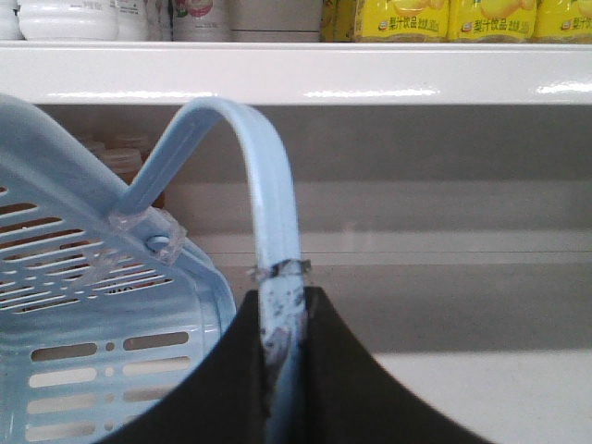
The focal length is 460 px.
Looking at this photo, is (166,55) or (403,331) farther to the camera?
(403,331)

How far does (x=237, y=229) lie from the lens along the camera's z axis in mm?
633

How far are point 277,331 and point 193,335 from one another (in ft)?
0.79

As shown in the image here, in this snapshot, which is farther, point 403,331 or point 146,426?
point 403,331

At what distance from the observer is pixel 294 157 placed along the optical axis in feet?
1.98

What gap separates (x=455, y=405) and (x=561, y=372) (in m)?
0.14

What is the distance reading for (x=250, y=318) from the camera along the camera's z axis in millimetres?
100

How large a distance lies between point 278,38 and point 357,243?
0.30 m

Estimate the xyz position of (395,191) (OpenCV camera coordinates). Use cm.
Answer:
(15.0, -1.2, 62.7)

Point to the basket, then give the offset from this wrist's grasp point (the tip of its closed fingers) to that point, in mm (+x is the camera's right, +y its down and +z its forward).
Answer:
(102, 305), offset (-115, 36, 169)

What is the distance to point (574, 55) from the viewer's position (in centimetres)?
24.1

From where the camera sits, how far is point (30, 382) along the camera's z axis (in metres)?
0.35

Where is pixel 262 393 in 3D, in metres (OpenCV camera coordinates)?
(-0.004, 0.035, 0.084)

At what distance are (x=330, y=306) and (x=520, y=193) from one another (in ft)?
1.97

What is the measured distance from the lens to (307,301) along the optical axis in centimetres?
11.2

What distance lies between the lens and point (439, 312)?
0.56 meters

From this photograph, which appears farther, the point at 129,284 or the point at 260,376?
the point at 129,284

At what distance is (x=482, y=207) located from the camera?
2.078ft
